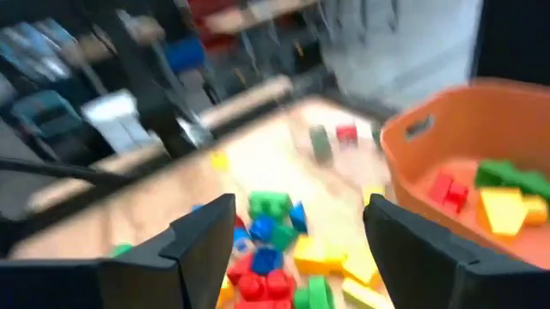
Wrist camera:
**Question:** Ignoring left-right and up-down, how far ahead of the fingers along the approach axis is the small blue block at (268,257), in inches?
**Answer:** ~7.1 in

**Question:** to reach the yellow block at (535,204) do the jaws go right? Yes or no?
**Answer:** yes

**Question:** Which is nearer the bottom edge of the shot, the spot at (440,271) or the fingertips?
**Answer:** the spot at (440,271)

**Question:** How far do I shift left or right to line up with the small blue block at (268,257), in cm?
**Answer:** left by 2.1 cm

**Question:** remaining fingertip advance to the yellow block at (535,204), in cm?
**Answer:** ~16.5 cm

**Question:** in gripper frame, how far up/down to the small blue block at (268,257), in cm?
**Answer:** down by 18.1 cm

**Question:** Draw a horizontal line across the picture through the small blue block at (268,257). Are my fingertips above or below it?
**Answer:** above

